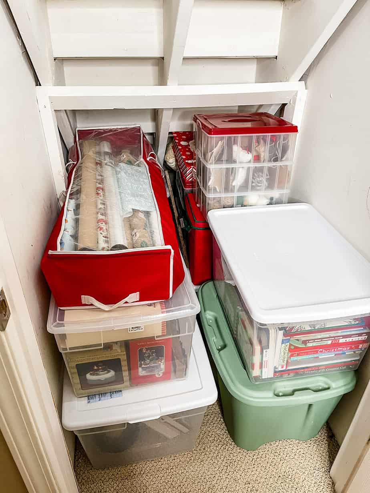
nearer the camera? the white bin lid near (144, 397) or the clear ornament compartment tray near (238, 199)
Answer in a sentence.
The white bin lid is nearer.
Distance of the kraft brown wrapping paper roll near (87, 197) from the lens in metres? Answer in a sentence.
The kraft brown wrapping paper roll near (87, 197) sits about 1.69 m away.
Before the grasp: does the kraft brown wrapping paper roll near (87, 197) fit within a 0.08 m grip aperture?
yes
